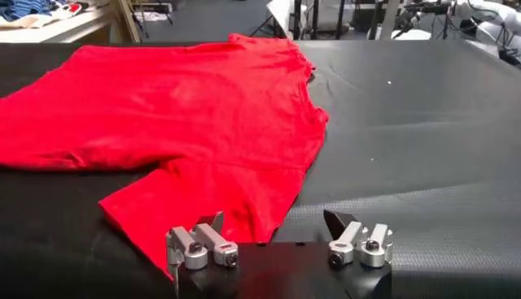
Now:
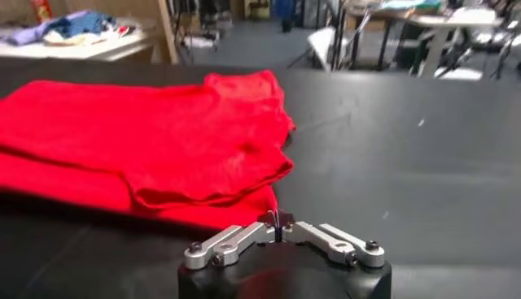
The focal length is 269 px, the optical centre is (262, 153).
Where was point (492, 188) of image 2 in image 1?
[446, 128]
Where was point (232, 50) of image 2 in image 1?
[188, 23]
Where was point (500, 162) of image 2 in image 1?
[451, 108]
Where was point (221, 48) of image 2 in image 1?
[176, 21]
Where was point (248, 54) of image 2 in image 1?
[206, 26]
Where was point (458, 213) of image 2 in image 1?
[423, 150]
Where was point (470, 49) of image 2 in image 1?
[420, 10]
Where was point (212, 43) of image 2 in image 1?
[166, 16]
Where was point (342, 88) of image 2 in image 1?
[315, 55]
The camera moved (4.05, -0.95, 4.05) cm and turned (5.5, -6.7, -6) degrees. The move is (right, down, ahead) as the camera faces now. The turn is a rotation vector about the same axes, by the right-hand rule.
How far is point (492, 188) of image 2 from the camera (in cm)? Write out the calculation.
In image 1: (446, 128)
Lens distortion: small
With the camera's turn undone = (446, 128) rotated by (-5.5, 6.7, 6) degrees = (497, 176)
Parallax in y = 176 - 188 = -12 px
Pixels from centre = 176 - 153 = 23 px
Depth = (focal length * move down - pixels from centre * move ahead) / parallax = (269 * (-0.95) - 23 * 4.05) / (-12) = (-255.55 - 93.15) / (-12) = -348.7 / (-12) = 29.1 cm
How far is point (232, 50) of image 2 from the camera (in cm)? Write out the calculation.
In image 1: (188, 23)
Lens distortion: small
With the camera's turn undone = (188, 23) rotated by (-5.5, 6.7, 6) degrees = (235, 51)
Parallax in x = 235 - 232 = 3 px, too small to triangulate
Depth by eye: about 420.4 cm
